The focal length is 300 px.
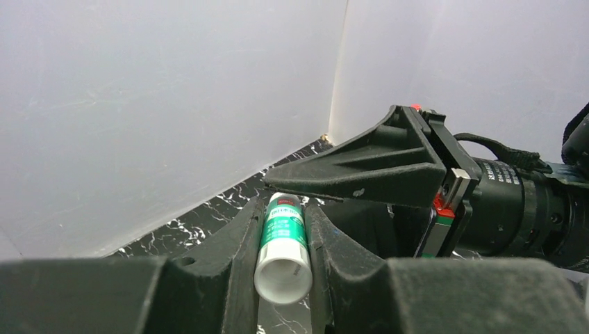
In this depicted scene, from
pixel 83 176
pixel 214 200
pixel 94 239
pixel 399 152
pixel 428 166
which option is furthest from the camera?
pixel 214 200

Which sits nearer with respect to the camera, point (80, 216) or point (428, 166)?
point (428, 166)

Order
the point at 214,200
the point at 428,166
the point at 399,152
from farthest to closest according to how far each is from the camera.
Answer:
1. the point at 214,200
2. the point at 399,152
3. the point at 428,166

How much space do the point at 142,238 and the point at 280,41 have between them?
510 mm

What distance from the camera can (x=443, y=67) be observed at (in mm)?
665

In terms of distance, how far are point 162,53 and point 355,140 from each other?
1.438 ft

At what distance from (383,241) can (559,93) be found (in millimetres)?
604

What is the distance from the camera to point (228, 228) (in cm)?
10.3

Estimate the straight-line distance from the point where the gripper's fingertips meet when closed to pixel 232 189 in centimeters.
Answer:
60.1

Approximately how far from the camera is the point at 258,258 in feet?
0.343

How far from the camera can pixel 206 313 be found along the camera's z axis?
5.4 centimetres

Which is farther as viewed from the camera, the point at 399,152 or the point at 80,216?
the point at 80,216

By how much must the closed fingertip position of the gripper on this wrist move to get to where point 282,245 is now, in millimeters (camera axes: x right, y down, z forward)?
(0, 8, -45)

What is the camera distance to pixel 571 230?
0.504ft

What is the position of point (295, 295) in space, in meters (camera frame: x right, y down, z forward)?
(0.002, 0.043, 0.103)

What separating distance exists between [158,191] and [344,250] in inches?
23.23

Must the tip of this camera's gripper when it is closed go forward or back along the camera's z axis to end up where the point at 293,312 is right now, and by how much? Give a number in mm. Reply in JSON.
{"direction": "forward", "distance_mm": 365}

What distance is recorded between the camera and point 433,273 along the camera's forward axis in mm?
33

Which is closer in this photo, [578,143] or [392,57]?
[578,143]

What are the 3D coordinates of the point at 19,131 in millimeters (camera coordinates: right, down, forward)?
(-364, -52, 399)

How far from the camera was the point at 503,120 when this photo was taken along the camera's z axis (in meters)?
0.625

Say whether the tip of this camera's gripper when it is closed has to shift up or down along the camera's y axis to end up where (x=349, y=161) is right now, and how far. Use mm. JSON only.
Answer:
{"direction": "up", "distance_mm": 22}

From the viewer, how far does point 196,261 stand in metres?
0.074

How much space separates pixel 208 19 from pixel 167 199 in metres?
0.360

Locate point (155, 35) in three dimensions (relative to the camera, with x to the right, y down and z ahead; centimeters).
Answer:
(-21.1, -21.3, 47.0)

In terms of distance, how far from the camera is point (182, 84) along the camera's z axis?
54.2 centimetres

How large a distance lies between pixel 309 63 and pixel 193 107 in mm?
339
